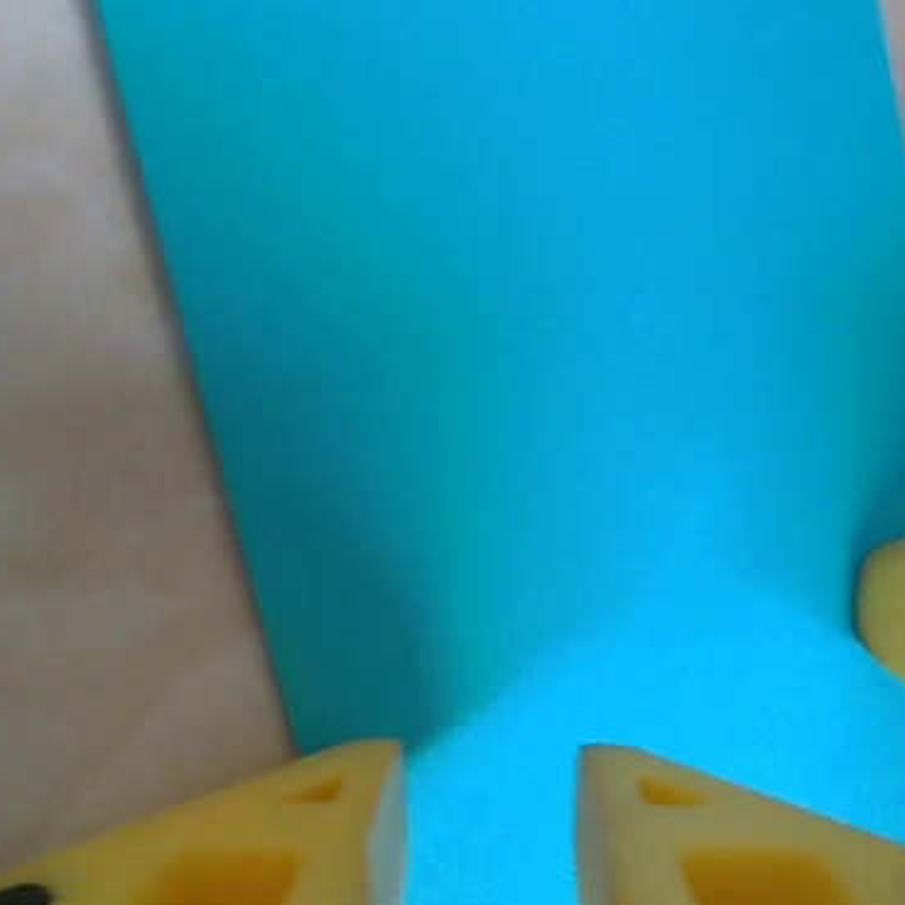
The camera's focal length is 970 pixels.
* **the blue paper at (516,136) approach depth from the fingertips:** 0.032 m.
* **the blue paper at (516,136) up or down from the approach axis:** Up.
